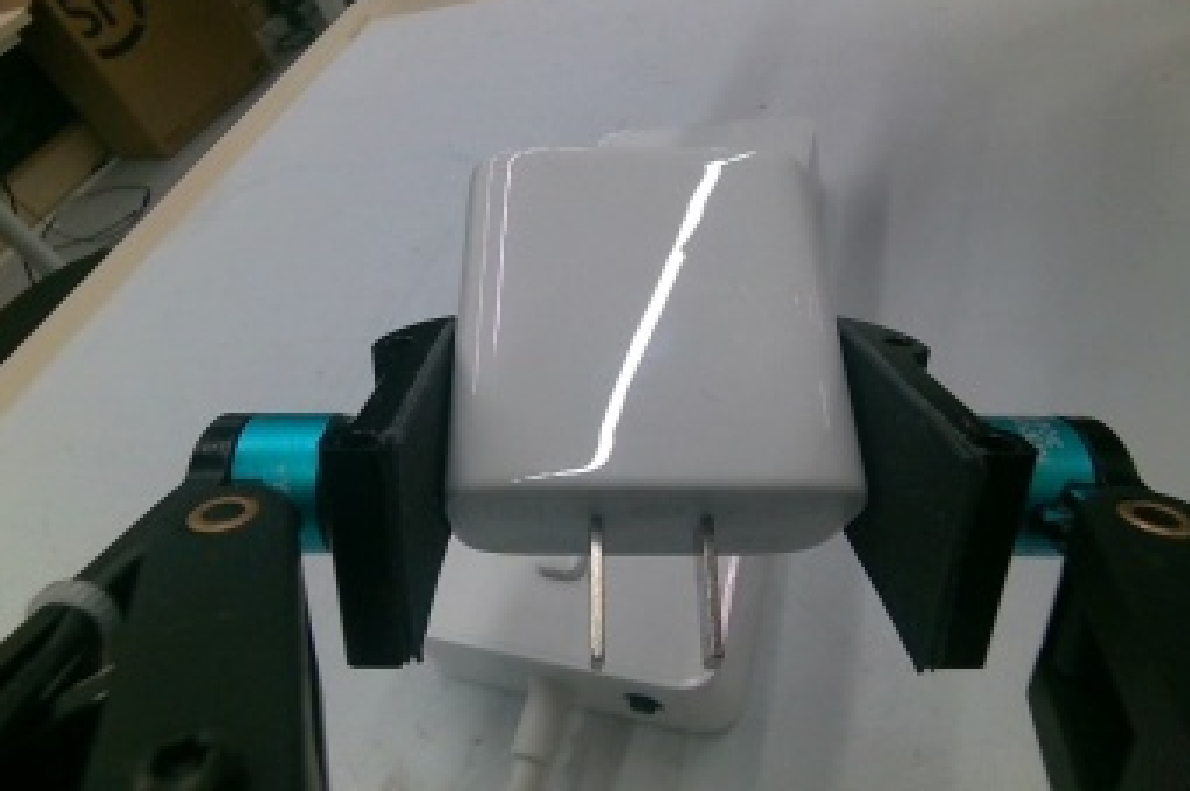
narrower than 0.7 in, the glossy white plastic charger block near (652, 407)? no
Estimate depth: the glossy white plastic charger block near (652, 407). ~3.4 in
